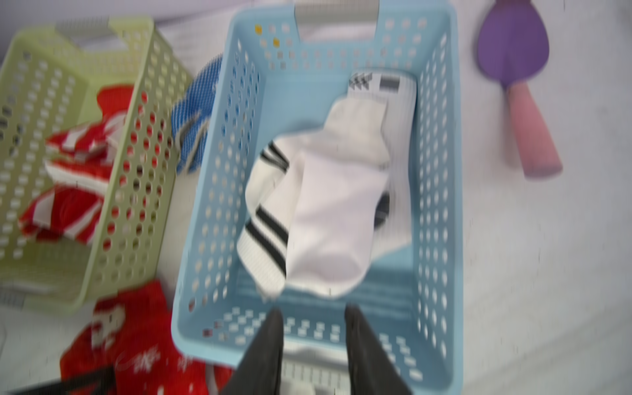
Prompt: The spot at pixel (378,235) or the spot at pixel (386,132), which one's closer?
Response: The spot at pixel (378,235).

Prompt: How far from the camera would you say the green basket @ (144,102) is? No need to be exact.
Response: 0.24 m.

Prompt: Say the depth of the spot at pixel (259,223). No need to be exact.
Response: 0.23 m.

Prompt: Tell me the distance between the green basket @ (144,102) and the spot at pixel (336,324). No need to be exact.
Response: 0.30 m.

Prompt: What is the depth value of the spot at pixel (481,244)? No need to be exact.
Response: 0.23 m.

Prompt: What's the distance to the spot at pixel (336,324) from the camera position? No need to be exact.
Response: 0.22 m.

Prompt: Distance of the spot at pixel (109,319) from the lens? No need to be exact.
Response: 0.25 m.

